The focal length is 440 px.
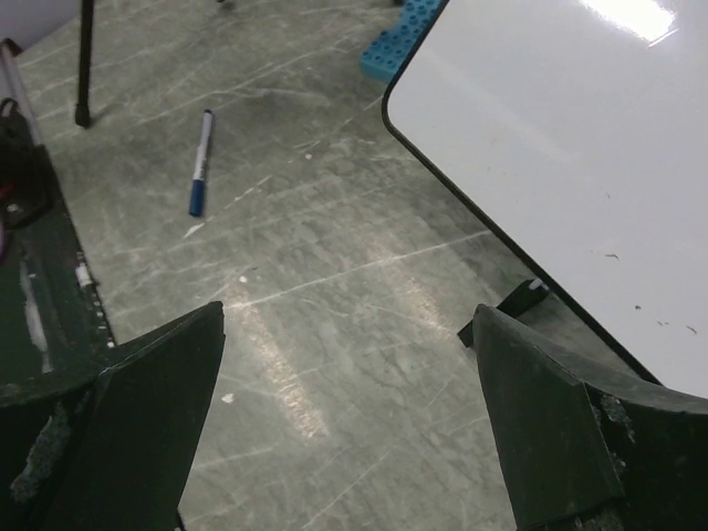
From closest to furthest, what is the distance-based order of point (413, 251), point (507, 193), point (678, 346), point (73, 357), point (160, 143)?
point (678, 346) → point (507, 193) → point (413, 251) → point (73, 357) → point (160, 143)

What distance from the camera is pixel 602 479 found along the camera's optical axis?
7.0 cm

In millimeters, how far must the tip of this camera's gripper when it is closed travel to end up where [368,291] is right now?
222

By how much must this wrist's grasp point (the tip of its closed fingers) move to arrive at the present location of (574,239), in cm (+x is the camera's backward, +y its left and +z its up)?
(-10.9, -13.2, 3.3)

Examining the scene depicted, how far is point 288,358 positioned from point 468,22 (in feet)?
0.94

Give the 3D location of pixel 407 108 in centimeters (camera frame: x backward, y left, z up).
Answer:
(-32.4, -3.4, 11.5)

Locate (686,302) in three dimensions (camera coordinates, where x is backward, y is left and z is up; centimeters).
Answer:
(-23.0, -17.3, -2.1)

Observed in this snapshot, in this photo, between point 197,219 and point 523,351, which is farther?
point 197,219

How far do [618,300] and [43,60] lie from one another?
809mm

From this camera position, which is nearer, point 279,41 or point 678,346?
point 678,346

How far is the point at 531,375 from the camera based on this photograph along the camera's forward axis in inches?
3.91

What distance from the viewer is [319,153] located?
44.6 cm

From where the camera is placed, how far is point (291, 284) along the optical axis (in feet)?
1.28

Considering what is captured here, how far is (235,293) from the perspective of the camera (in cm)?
40.1

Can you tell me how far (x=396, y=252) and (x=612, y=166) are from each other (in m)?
0.18

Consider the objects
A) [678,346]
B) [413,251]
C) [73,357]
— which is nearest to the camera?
[678,346]

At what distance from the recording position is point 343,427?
331 millimetres

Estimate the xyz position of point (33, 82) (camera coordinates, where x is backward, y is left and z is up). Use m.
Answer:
(-0.626, 0.479, 0.263)

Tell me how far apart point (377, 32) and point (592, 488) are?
0.53 meters

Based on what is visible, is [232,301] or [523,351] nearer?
[523,351]

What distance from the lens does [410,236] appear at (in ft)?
1.26

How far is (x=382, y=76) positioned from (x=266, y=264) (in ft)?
0.77

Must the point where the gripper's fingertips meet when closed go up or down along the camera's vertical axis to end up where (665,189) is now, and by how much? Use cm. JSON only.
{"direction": "up", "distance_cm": 5.8}

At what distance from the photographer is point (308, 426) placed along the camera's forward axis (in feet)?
1.10

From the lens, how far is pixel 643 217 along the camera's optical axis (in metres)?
0.24

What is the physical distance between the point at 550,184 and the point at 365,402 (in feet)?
0.67

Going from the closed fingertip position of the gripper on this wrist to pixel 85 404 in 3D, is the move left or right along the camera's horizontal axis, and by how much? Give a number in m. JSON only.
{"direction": "left", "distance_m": 0.044}
